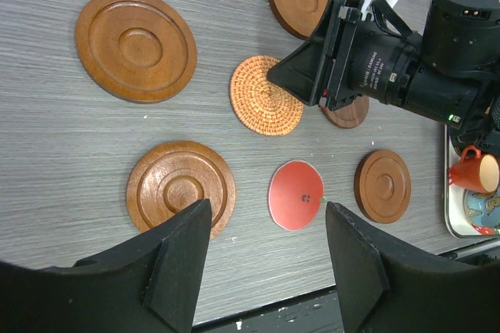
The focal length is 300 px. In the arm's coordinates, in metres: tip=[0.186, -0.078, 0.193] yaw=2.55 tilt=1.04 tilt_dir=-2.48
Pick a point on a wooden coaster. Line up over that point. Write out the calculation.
Wooden coaster: pixel (180, 188)
Spot straight below the gripper: (185, 198)
Offset right in the picture ≈ -0.006 m
Offset up in the picture ≈ 0.011 m
Picture right, in the arm's axes = (cos(yaw), sin(yaw)) = (cos(2.55), sin(2.55)) = (-0.830, 0.558)
Picture up, in the arm's axes = (-sin(yaw), cos(yaw)) = (-0.558, -0.830)
Move = offset right * picture right + offset up * picture up = -0.006 * (-0.830, 0.558) + 0.011 * (-0.558, -0.830) = (-0.001, -0.012) m
Goal = tip + move = (0.186, -0.078) + (-0.001, -0.012) = (0.185, -0.090) m
Length of the move = sqrt((-0.001)^2 + (-0.012)^2) = 0.012 m
Lined up before the move (within 0.02 m)? 0.012 < 0.02, so yes
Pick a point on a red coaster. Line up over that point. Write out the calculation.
Red coaster: pixel (296, 195)
Spot straight below the gripper: (185, 198)
Offset right in the picture ≈ 0.136 m
Offset up in the picture ≈ 0.005 m
Picture right, in the arm's axes = (cos(yaw), sin(yaw)) = (cos(2.55), sin(2.55)) = (-0.830, 0.558)
Picture up, in the arm's axes = (-sin(yaw), cos(yaw)) = (-0.558, -0.830)
Move = offset right * picture right + offset up * picture up = 0.136 * (-0.830, 0.558) + 0.005 * (-0.558, -0.830) = (-0.116, 0.072) m
Goal = tip + move = (0.186, -0.078) + (-0.116, 0.072) = (0.070, -0.006) m
Length of the move = sqrt((-0.116)^2 + 0.072^2) = 0.137 m
Lined up before the move (within 0.02 m)? 0.137 >= 0.02, so no
